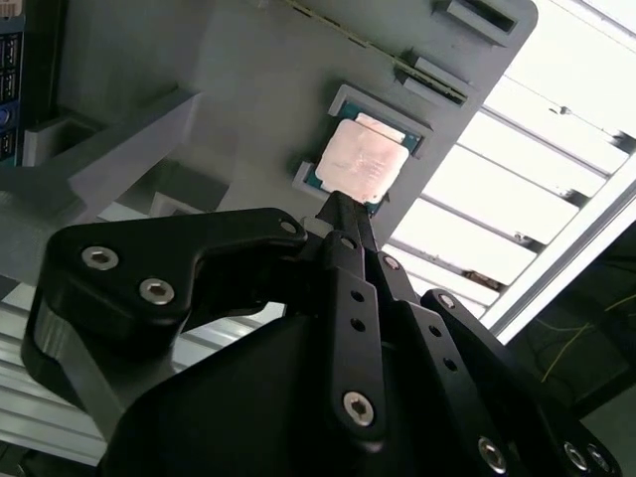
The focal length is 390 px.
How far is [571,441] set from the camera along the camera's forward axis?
8.0 centimetres

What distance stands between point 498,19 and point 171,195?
18.2 cm

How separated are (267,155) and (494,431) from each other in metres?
0.196

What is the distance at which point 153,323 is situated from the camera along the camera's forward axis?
6.5 centimetres

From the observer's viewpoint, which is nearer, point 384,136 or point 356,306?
point 356,306

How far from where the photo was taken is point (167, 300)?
7.0cm

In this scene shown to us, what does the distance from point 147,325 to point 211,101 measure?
18.4cm

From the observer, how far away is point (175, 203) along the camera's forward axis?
0.212 metres

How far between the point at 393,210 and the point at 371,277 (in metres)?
0.134

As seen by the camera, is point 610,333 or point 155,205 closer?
point 155,205

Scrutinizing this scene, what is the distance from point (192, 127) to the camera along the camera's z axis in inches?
9.03

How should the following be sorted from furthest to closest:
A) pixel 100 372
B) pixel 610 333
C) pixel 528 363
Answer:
pixel 528 363
pixel 610 333
pixel 100 372

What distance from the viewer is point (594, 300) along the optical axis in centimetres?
127.5

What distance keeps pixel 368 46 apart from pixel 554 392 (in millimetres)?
1763

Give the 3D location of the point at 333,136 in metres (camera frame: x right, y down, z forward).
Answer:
(0.009, -0.054, 0.214)

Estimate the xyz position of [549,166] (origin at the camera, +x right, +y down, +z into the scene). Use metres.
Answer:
(0.142, -0.043, 0.239)

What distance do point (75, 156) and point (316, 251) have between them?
8.6cm

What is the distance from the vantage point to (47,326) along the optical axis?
0.073m

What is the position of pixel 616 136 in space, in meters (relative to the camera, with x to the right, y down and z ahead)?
(0.176, -0.059, 0.228)

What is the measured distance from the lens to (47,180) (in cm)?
11.3

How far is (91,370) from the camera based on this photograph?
2.57 inches

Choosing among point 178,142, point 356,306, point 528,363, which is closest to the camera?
point 356,306

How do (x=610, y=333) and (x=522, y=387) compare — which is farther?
(x=610, y=333)
